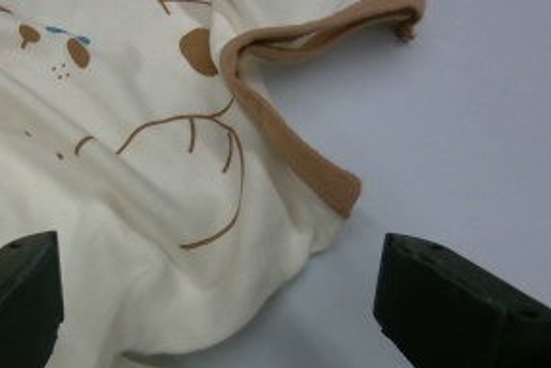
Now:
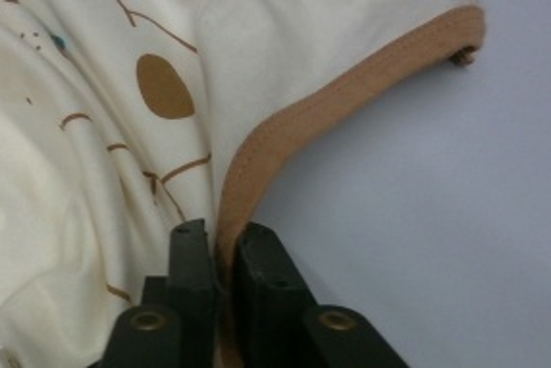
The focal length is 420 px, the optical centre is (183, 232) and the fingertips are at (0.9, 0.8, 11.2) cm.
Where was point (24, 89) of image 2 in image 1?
[23, 124]
